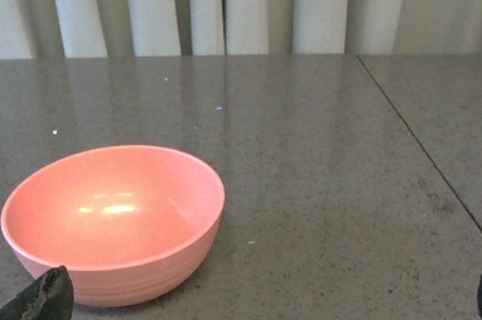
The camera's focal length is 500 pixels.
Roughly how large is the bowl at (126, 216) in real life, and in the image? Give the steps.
Physical span ~ 12.2 cm
Opposite edges: (1, 225), (217, 225)
Span in the image = 217 - 1 = 216 px
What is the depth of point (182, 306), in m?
0.30
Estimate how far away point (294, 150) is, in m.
0.47
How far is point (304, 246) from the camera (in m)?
0.35
